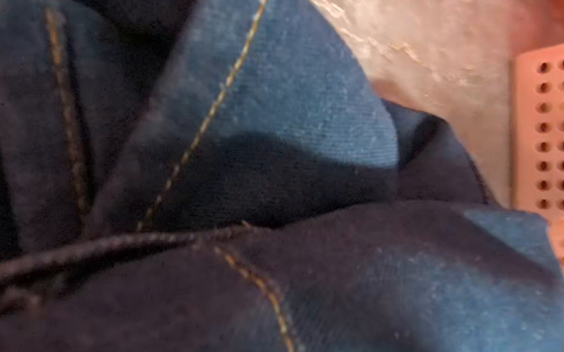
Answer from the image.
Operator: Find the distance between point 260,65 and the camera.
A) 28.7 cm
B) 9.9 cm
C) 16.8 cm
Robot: B
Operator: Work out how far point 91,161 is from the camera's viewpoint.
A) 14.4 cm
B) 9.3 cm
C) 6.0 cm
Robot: B
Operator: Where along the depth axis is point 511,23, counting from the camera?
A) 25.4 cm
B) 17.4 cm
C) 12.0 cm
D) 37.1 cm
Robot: D
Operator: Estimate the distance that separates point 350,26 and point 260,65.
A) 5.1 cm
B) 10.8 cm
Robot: B
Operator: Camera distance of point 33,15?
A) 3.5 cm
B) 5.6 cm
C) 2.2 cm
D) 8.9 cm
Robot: D
